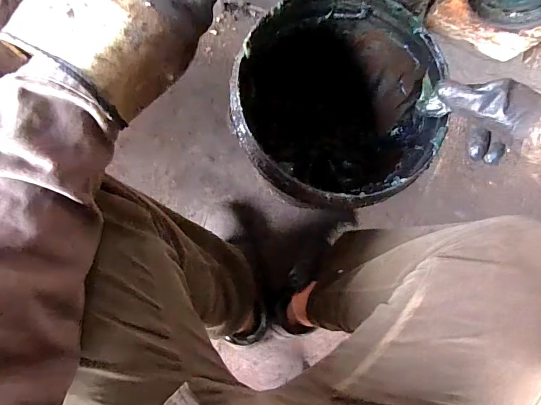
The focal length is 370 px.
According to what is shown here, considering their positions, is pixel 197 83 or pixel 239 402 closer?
pixel 239 402

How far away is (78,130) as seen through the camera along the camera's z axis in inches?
10.21

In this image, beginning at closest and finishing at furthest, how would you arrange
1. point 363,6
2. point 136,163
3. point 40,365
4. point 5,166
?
point 5,166 < point 40,365 < point 363,6 < point 136,163

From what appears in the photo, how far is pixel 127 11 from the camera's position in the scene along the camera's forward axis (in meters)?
0.240

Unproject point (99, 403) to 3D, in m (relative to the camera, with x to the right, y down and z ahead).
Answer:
(-0.144, 0.171, 0.326)

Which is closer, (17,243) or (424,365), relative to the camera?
(17,243)

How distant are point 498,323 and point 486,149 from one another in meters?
0.245

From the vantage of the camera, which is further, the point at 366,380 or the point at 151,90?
the point at 366,380

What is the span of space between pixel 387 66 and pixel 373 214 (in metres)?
0.364

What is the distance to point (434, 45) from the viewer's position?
0.493 meters

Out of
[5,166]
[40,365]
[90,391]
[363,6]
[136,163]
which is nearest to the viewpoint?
[5,166]

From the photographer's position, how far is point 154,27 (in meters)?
0.245

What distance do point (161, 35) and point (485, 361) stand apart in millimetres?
377

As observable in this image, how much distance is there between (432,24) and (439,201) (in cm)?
44.7

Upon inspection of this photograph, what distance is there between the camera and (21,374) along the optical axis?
254mm

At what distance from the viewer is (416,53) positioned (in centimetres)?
52.6

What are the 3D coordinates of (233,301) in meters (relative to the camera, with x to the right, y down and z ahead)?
(-0.058, 0.162, 0.604)

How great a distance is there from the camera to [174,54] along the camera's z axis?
270 mm

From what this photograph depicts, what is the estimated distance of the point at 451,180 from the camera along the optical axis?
0.839 m

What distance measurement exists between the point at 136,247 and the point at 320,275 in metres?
0.384

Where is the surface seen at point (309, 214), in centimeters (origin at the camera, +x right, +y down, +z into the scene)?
(8.7, 2.7, 79.6)

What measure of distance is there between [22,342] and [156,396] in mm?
146

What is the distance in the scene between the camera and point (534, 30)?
451 millimetres
